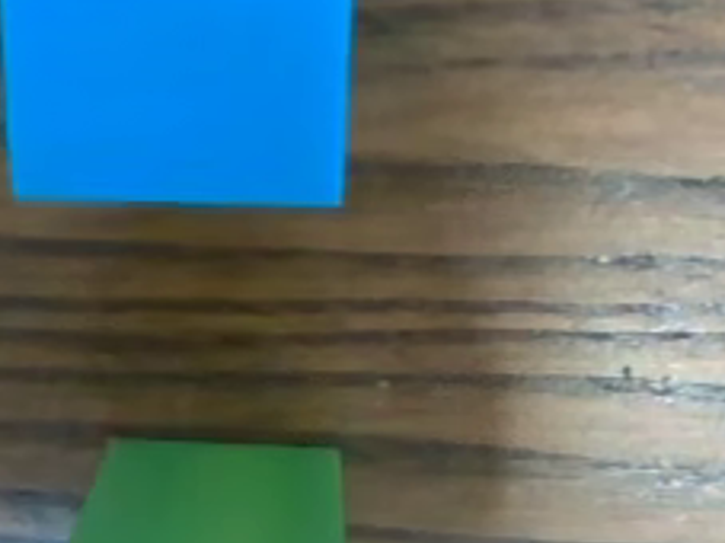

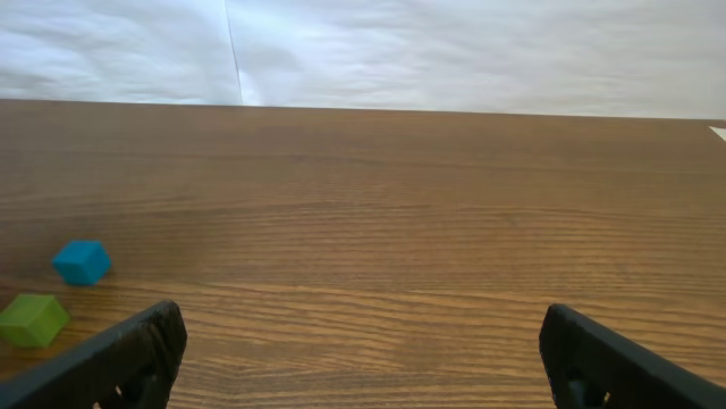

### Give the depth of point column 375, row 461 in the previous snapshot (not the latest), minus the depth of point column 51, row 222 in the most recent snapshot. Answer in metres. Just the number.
-0.264

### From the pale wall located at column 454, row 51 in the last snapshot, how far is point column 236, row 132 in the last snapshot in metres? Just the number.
0.349

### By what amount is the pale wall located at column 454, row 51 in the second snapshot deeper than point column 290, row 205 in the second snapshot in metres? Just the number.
0.151

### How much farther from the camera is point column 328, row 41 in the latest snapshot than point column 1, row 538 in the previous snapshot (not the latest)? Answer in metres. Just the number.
0.444

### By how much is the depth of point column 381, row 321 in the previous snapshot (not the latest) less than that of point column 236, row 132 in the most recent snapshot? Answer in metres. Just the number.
0.434

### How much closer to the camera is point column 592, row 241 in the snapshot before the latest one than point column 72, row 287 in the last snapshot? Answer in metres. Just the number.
0.200

